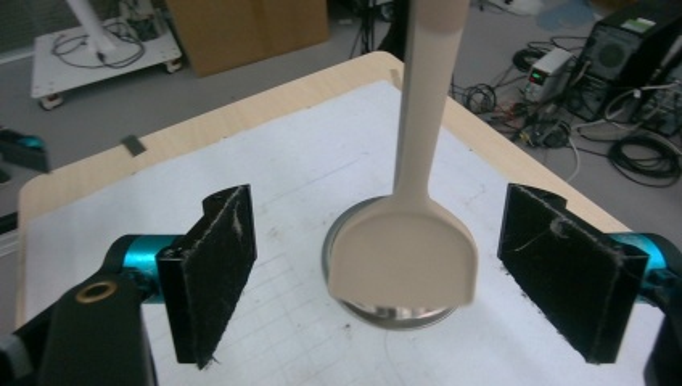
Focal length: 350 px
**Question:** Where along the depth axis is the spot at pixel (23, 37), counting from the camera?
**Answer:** Approximately 2027mm.

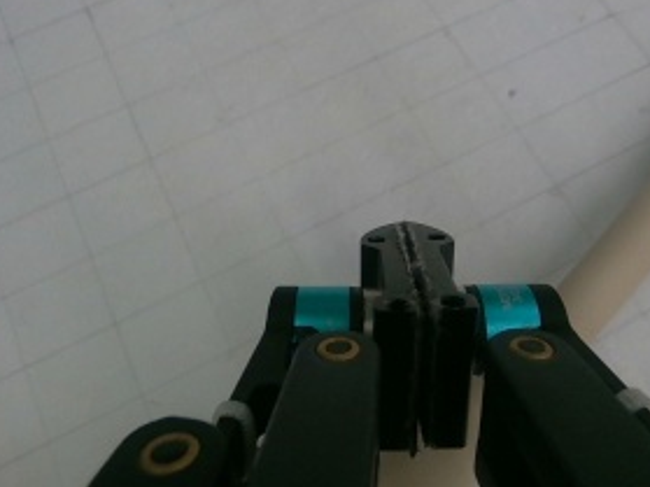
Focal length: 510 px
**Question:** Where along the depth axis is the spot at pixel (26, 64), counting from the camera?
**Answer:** Approximately 156mm.

